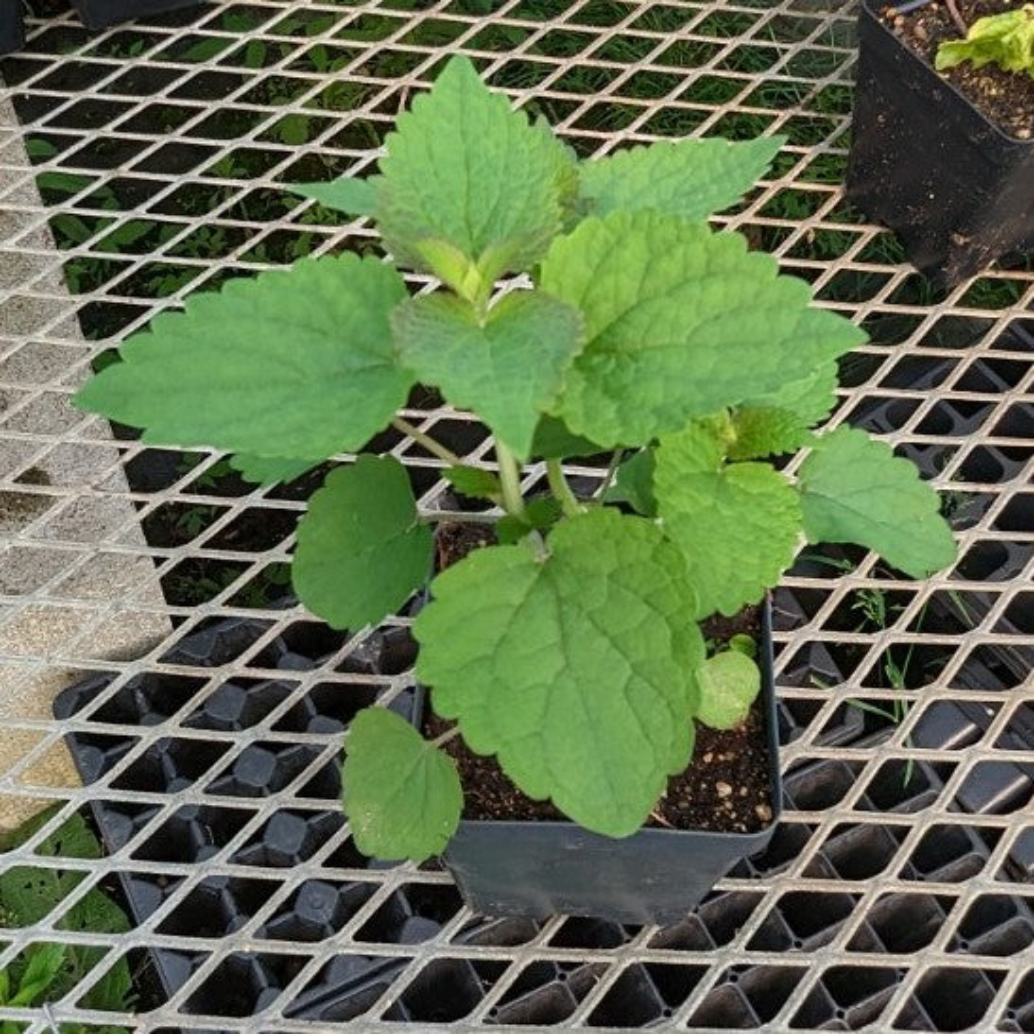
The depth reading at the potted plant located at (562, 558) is 50.4 centimetres.
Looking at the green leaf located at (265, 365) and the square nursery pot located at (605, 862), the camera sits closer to the green leaf.
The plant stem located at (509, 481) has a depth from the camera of 52.8 centimetres.
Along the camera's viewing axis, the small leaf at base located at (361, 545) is 54.0 centimetres out.
